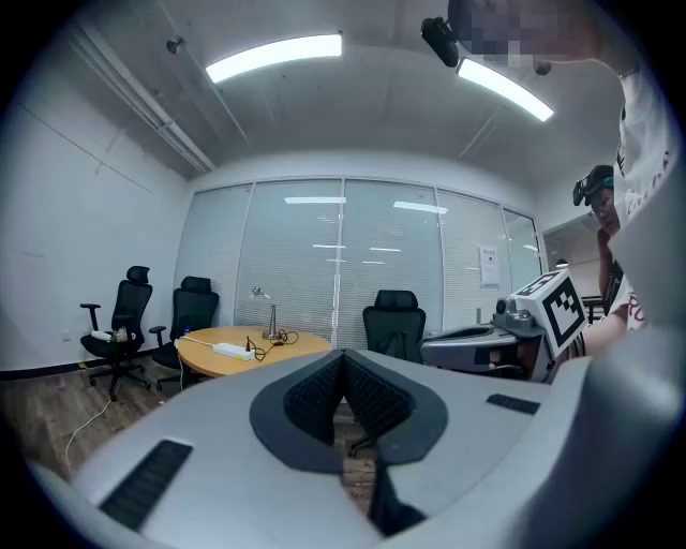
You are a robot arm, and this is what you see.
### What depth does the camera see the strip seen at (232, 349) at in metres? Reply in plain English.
Estimated at 0.70 metres.

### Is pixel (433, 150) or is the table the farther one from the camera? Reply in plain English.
Probably pixel (433, 150).

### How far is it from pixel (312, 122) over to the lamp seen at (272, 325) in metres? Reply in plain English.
Estimated: 2.62 metres.

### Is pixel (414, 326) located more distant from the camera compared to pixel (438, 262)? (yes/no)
no

